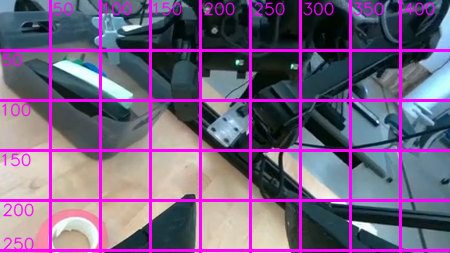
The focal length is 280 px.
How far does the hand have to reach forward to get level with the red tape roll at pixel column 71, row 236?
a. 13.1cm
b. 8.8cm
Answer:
a
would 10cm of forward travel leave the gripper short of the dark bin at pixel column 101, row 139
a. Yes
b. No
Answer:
a
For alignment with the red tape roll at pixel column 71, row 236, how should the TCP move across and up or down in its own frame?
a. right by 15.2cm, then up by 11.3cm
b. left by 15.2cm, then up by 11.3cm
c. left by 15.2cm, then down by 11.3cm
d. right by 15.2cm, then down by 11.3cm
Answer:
c
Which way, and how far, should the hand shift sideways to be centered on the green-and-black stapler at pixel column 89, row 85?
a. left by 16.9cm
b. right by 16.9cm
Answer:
a
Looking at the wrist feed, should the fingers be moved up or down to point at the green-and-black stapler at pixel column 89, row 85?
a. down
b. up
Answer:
b
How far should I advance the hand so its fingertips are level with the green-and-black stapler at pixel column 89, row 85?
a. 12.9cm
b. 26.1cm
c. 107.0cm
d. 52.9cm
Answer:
b
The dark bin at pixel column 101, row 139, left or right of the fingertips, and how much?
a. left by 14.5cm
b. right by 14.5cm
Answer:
a
